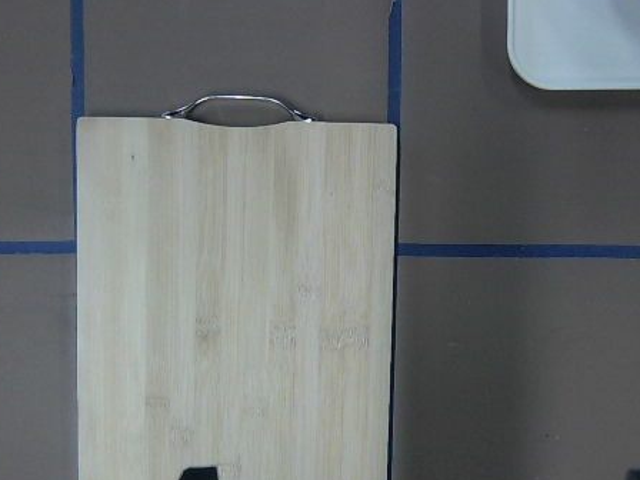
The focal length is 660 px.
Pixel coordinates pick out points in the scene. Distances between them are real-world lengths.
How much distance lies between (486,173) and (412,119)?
0.070 meters

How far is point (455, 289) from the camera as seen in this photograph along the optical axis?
509 millimetres

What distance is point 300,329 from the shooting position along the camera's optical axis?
19.94 inches

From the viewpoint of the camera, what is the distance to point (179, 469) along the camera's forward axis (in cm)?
51.5

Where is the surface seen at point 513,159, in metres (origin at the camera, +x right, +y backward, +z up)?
(0.148, -0.503, 0.062)

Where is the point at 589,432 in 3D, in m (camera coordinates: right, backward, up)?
(0.211, -0.505, -0.151)

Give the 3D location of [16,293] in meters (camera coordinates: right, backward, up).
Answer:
(-0.238, -0.529, -0.042)

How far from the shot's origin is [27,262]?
0.527 metres

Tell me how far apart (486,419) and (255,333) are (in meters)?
0.193

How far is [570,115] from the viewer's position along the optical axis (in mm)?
500

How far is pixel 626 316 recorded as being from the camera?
50.0cm

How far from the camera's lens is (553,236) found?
19.79 inches

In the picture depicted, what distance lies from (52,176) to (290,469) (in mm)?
293

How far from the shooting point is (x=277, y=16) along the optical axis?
510 millimetres

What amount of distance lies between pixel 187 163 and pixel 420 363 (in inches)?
9.29

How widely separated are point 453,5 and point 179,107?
0.725 ft

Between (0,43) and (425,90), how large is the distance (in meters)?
0.325

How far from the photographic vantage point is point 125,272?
1.684 feet
